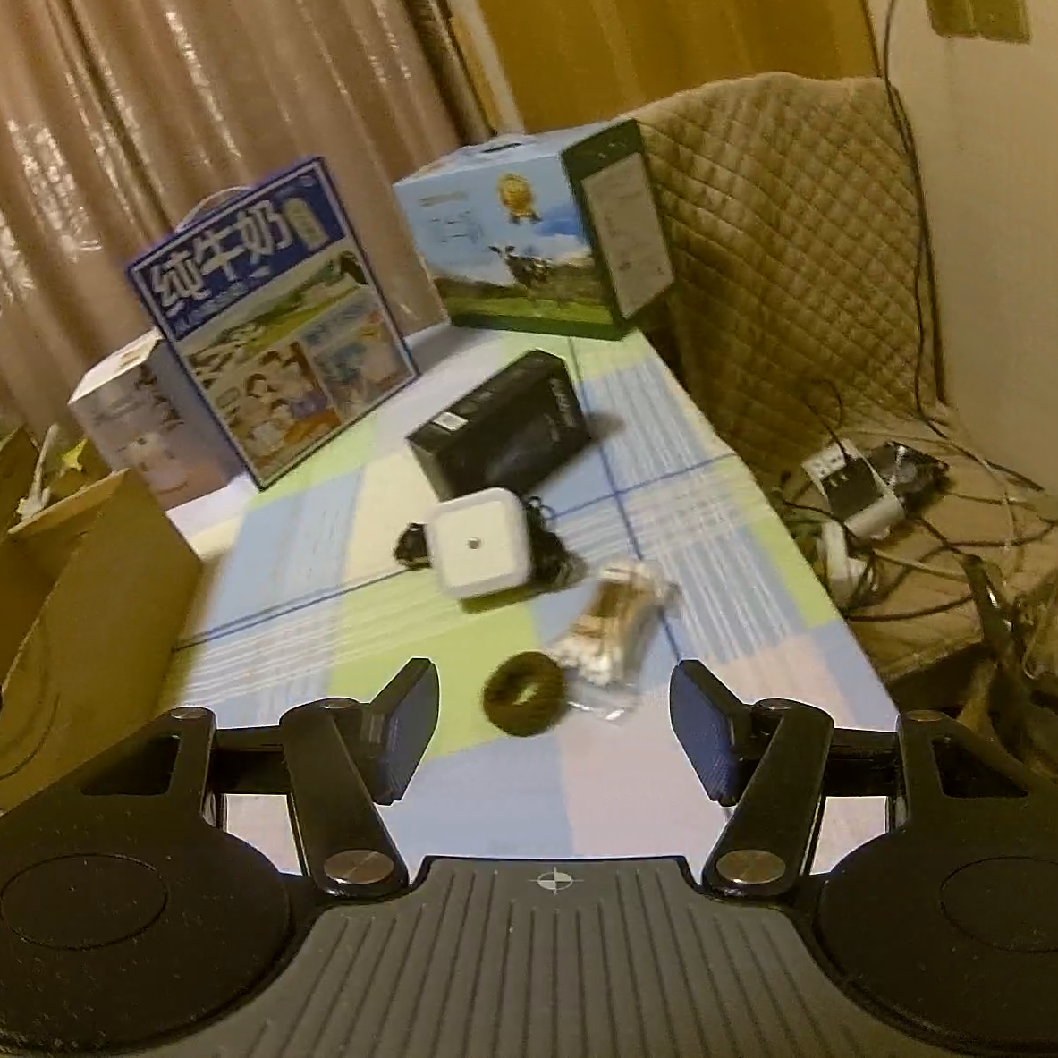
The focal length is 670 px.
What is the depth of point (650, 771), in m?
0.312
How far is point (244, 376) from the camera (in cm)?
60.9
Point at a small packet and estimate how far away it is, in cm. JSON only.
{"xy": [602, 647], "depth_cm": 35.8}
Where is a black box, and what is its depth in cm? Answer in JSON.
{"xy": [512, 430], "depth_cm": 48.7}
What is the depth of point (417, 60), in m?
1.236
